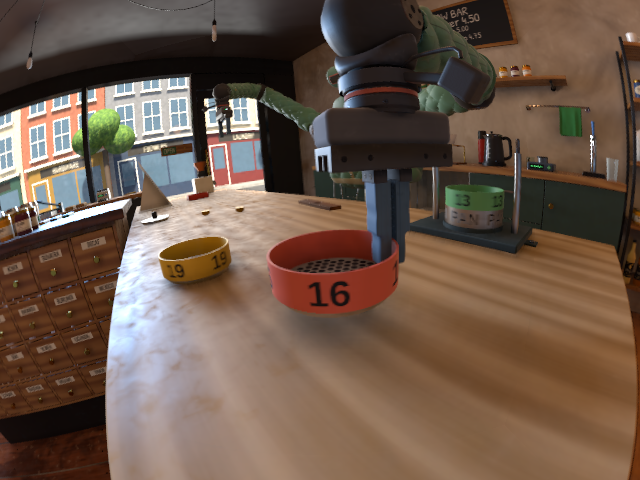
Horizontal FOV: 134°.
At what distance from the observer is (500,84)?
4.918ft

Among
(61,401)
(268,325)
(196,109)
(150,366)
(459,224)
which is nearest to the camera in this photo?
(150,366)

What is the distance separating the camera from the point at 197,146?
3100 mm

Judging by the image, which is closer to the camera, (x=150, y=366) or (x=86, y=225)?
(x=150, y=366)

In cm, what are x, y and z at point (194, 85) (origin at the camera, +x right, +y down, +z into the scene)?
(-161.2, -198.4, 286.8)

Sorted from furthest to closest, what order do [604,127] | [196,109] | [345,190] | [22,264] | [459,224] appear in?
[196,109], [345,190], [604,127], [22,264], [459,224]

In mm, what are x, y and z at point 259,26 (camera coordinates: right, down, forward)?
(-661, -2334, 2303)

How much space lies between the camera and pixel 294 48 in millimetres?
3067

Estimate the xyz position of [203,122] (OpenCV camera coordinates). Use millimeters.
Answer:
(-1510, -1523, 3101)

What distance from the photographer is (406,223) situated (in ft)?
0.748

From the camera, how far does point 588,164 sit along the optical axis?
1197 mm

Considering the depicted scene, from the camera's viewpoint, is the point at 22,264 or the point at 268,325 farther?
the point at 22,264

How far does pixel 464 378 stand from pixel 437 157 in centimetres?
17.1

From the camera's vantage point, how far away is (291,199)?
1.008m

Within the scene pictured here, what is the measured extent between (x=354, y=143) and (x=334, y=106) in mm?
1239

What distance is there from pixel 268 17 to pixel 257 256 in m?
2.910

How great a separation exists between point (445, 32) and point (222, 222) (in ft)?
2.196

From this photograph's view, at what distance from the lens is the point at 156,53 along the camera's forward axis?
2.317m

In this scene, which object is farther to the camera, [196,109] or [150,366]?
[196,109]

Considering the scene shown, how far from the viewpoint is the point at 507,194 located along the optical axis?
133.5cm

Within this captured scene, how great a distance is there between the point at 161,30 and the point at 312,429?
3237 millimetres

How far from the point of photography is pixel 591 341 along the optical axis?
13.7 centimetres

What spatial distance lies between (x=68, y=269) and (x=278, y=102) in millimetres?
1365
